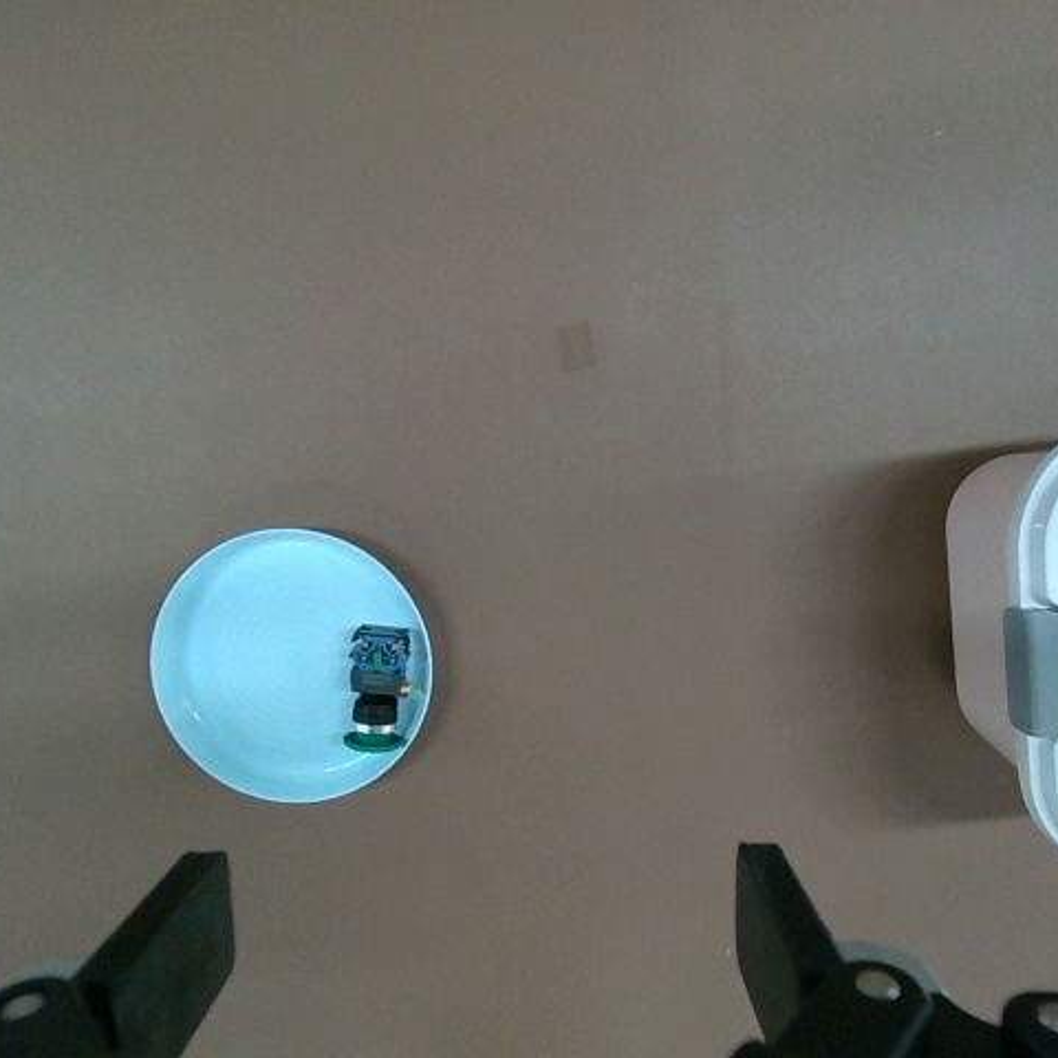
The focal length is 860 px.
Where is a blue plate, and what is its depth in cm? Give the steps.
Position in the image: (250, 660)
Endpoints: (150, 665), (430, 665)
Size in the image = 430 - 150 = 280 px
Actual size ≈ 18.2 cm
Distance = focal length × actual size / size in the image = 860 × 18.2 / 280 = 55.9 cm
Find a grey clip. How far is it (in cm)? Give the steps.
Position in the image: (1048, 640)
Endpoints: (1044, 609), (1050, 737)
Size in the image = √((1050 - 1044)² + (737 - 609)²) = 128 px
Actual size ≈ 6.4 cm
Distance = focal length × actual size / size in the image = 860 × 6.4 / 128 = 43.0 cm
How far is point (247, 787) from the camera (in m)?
0.565
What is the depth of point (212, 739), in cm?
57.1
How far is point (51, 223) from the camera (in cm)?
53.8
